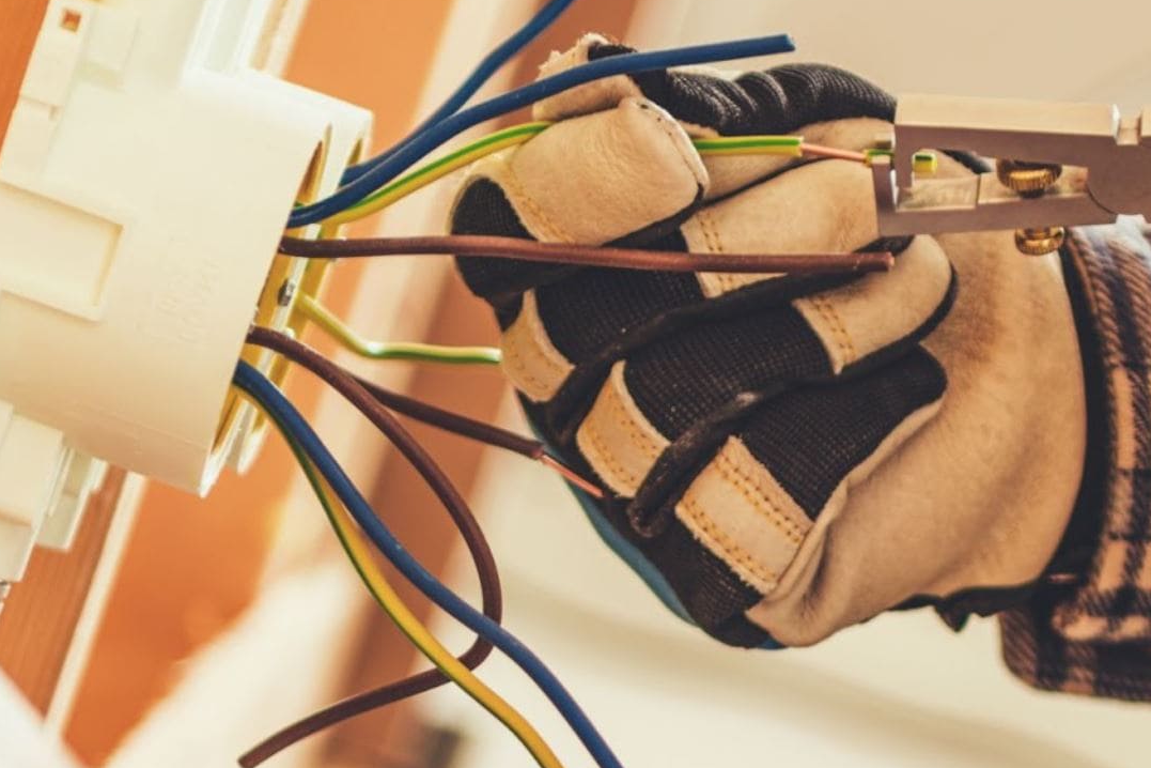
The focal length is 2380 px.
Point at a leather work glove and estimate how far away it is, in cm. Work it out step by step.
Pixel: (777, 366)
Opposite edges: (527, 142), (1036, 577)
Size in the image = √((1036 - 527)² + (577 - 142)²) = 670 px
True size ≈ 11.8 cm
Distance from the camera = focal length · true size / size in the image = 2380 · 11.8 / 670 = 41.9 cm
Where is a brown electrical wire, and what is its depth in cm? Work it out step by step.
Pixel: (590, 254)
Opposite edges: (283, 241), (888, 267)
Size in the image = √((888 - 283)² + (267 - 241)²) = 606 px
True size ≈ 10.0 cm
Distance from the camera = focal length · true size / size in the image = 2380 · 10.0 / 606 = 39.3 cm
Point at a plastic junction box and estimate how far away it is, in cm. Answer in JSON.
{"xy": [125, 243], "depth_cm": 36.5}
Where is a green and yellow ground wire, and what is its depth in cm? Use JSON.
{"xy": [519, 733], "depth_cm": 38.2}
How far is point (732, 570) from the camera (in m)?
0.42
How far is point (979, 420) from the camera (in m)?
0.44
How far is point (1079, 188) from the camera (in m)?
0.41
